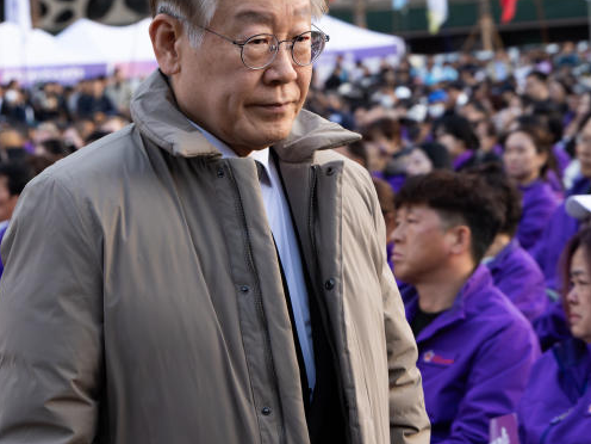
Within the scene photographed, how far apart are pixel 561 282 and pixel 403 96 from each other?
48.0 feet

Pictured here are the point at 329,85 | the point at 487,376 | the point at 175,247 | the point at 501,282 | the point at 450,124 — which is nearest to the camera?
the point at 175,247

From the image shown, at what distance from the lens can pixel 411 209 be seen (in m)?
3.93

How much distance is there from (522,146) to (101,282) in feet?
17.1

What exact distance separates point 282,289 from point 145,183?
250 millimetres

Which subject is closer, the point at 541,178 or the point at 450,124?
the point at 541,178

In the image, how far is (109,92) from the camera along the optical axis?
24514mm

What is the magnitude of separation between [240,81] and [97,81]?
24153 mm

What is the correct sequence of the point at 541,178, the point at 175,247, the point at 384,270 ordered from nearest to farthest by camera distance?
the point at 175,247 → the point at 384,270 → the point at 541,178

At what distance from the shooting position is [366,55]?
2275 centimetres

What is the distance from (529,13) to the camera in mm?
41912

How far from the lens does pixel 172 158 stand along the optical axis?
1815 mm

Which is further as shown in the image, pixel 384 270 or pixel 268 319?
pixel 384 270

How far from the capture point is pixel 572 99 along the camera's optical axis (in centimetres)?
1441

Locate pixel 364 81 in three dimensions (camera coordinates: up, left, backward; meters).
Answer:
(2.63, -1.29, -22.93)

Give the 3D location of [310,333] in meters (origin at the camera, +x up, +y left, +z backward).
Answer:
(-0.17, -0.02, -1.88)

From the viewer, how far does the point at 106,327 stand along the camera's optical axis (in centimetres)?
170

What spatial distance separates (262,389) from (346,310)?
185 mm

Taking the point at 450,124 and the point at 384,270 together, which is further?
the point at 450,124

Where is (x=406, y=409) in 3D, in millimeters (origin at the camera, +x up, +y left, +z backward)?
(-322, -191, -2101)

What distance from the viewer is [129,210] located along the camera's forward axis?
68.1 inches

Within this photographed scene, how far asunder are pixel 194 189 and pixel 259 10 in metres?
0.28

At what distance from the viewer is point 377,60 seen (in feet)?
97.6
